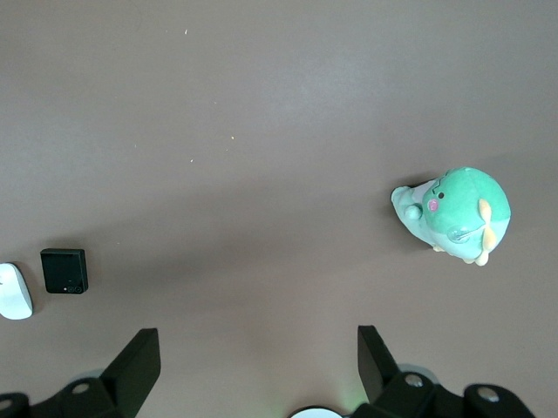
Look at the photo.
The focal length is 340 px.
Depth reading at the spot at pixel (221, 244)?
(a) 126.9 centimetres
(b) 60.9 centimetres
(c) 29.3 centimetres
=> (b) 60.9 centimetres
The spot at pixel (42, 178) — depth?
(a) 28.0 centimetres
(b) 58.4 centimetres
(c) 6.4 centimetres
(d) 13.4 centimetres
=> (b) 58.4 centimetres
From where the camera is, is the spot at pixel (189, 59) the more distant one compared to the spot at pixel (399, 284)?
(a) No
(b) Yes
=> (a) No
